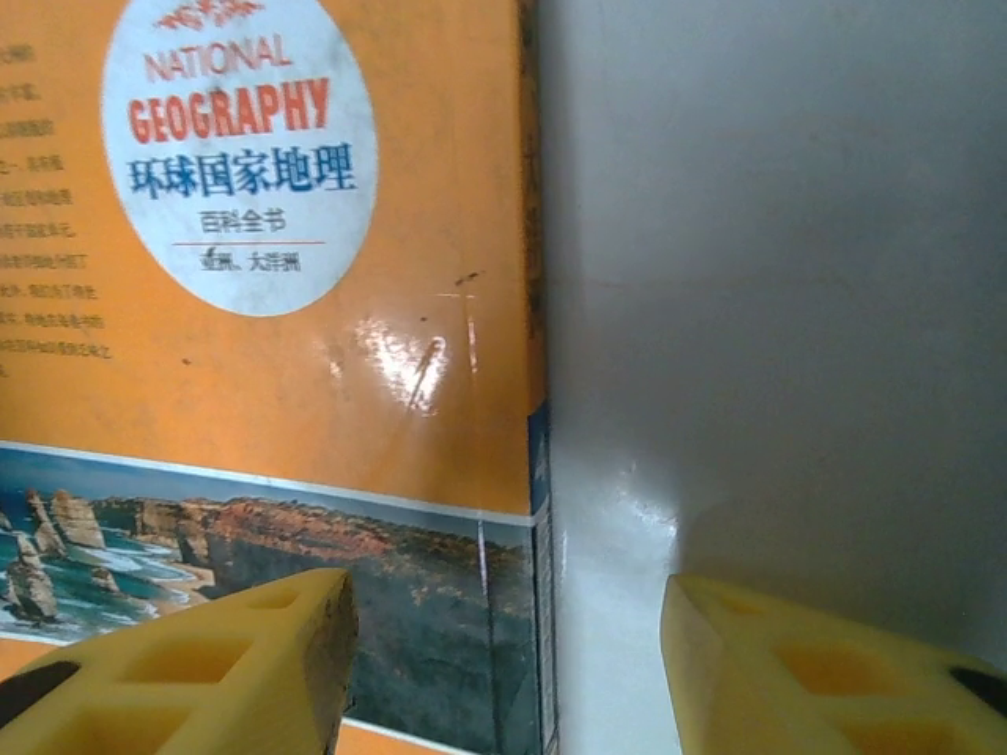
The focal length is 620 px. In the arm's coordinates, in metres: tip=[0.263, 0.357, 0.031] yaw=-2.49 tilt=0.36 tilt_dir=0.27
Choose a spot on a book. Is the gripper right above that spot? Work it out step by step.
Book: at (315, 346)
Spot straight below the gripper: (519, 580)
Error right in the image ≈ -0.034 m
Error up in the image ≈ 0.035 m
Image right, in the arm's axes = (cos(yaw), sin(yaw)) = (cos(-2.49), sin(-2.49)) = (-0.795, -0.606)
Image up, in the arm's axes = (-sin(yaw), cos(yaw)) = (0.606, -0.795)
Move = error right × image right + error up × image up = -0.034 × (-0.795, -0.606) + 0.035 × (0.606, -0.795) = (0.048, -0.007) m
New position = tip + move = (0.263, 0.357) + (0.048, -0.007) = (0.311, 0.350) m
Length of the move = √(0.048² + (-0.007)²) = 0.049 m
Lined up (within 0.02 m)? 0.049 ≥ 0.02, so no
